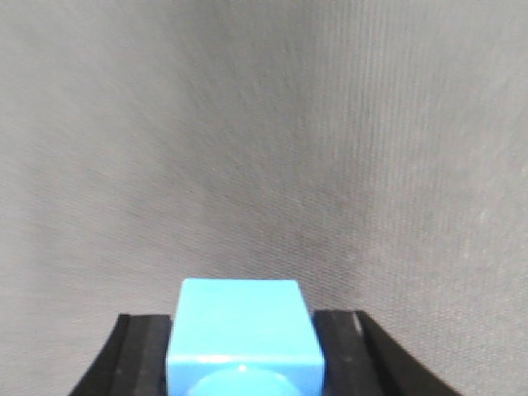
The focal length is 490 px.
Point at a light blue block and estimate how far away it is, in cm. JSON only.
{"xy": [245, 363], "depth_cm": 8.7}
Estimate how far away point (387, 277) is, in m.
0.201
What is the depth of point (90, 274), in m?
0.200
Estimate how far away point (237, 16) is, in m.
0.185
